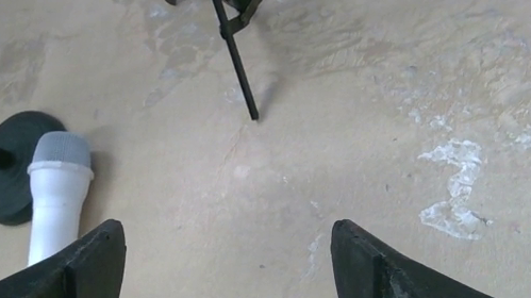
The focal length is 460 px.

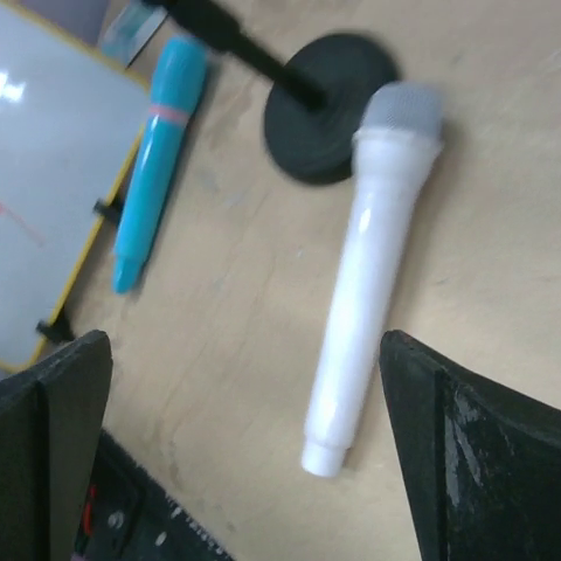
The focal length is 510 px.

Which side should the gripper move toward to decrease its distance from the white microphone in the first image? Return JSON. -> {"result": "left"}
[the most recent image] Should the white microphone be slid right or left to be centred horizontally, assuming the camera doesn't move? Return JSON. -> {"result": "left"}
